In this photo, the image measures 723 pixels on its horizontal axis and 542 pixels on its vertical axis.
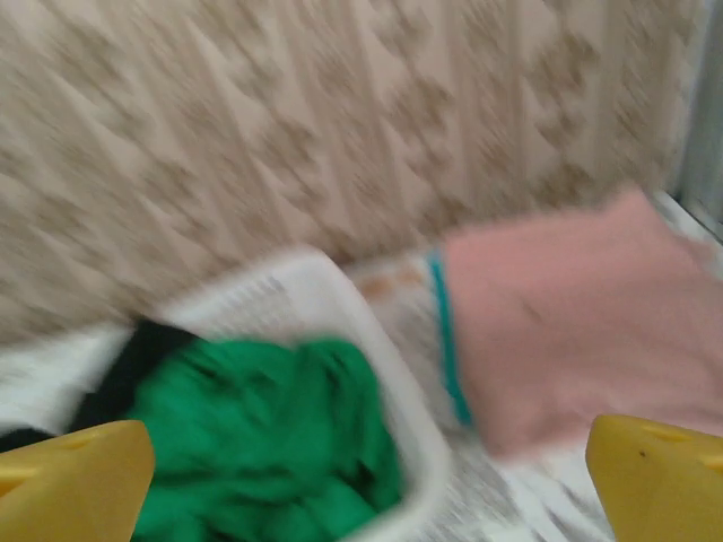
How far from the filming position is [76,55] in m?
0.39

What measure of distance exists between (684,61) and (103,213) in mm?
629

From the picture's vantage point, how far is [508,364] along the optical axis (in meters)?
0.32

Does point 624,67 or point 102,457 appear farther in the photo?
point 624,67

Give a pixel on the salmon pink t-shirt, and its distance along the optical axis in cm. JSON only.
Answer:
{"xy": [566, 329], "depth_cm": 33.3}

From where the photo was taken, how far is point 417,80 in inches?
16.64

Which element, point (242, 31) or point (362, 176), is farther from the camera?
point (362, 176)

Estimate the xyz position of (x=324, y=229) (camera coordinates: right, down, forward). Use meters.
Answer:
(-0.048, -0.049, 0.530)

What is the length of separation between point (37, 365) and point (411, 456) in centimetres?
55.0

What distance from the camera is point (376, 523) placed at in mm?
239

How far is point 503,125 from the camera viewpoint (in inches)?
17.93

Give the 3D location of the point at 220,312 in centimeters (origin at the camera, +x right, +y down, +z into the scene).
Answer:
(-13.8, 4.0, 42.3)

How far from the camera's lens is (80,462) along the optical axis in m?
0.07

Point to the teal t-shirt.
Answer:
(447, 340)

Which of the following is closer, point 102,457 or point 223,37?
point 102,457

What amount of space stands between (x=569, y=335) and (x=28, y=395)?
605 mm

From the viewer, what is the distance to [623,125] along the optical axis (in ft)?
1.51

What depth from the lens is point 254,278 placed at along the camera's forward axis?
1.366ft

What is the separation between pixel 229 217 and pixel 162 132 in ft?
0.38
